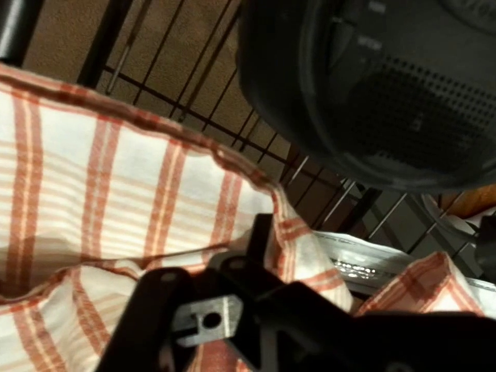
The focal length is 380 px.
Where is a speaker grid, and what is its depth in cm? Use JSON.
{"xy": [423, 104], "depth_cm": 12.8}
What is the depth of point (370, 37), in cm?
11.5
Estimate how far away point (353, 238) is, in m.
0.21
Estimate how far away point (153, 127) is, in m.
0.16
